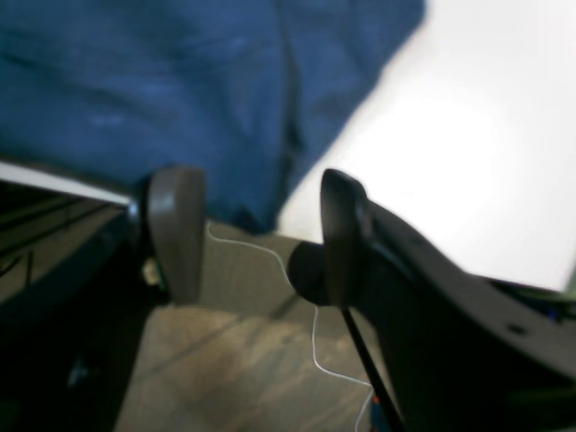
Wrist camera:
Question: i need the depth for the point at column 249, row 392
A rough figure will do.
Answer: approximately 106 cm

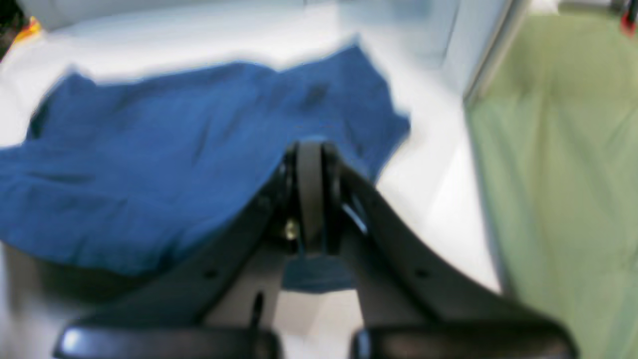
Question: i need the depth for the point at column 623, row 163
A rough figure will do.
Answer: approximately 32 cm

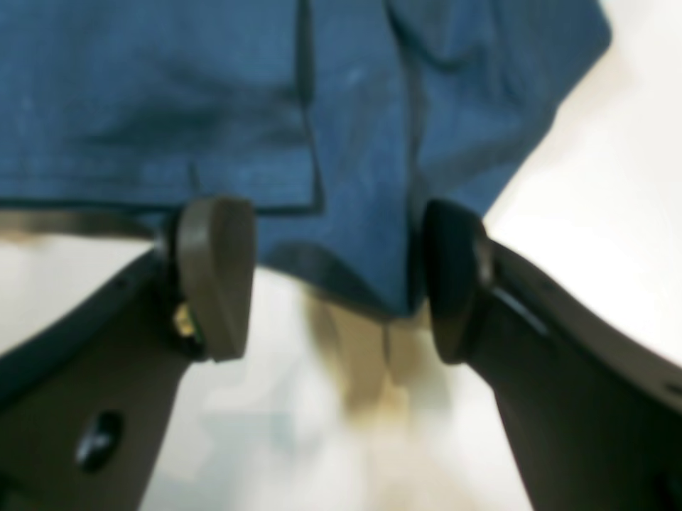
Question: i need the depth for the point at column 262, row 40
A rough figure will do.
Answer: approximately 13 cm

